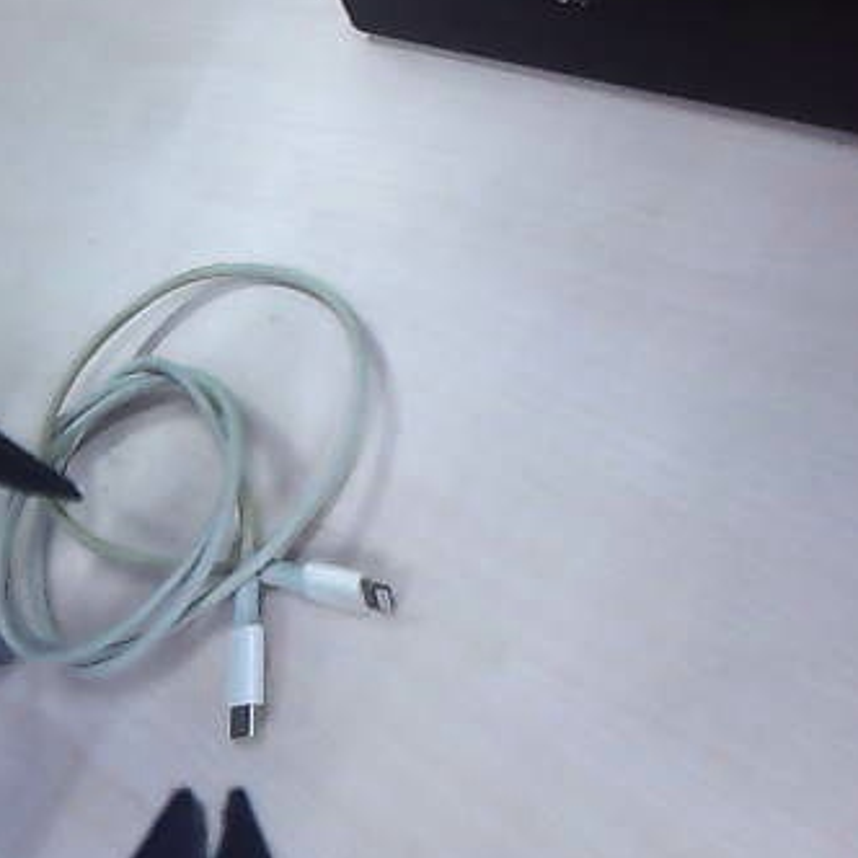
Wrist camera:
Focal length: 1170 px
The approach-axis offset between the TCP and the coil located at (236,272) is 210 mm.
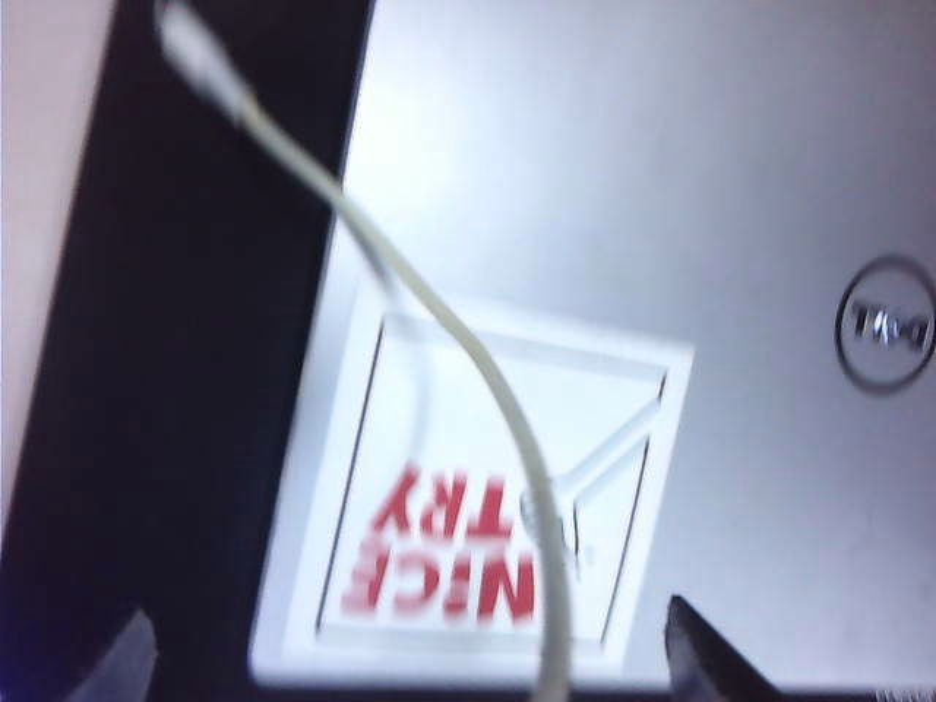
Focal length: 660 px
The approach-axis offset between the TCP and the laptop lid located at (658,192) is 113 mm.
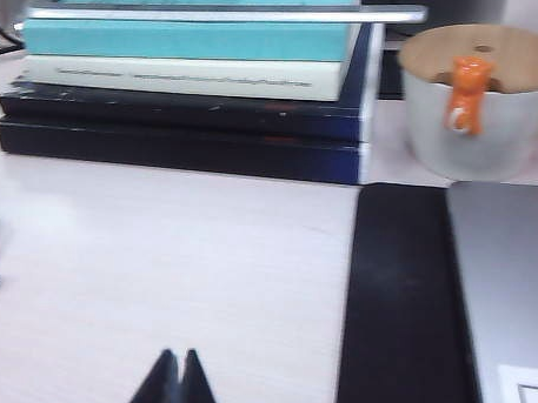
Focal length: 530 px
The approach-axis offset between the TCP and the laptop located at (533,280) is 132 mm.
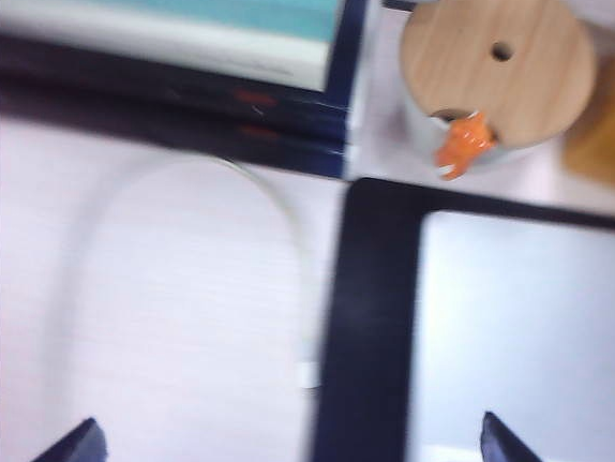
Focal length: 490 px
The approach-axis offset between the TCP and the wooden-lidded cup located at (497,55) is 215 mm.
